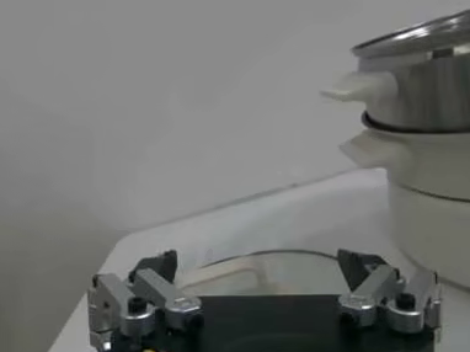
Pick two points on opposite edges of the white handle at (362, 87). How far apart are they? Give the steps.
Real size ≈ 5.7 cm
Endpoints: (332, 86), (396, 89)
Size in pixels = √((396 - 332)² + (89 - 86)²) = 64 px
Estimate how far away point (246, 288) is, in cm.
35.7
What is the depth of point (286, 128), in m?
0.70
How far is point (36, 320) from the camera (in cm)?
77.8
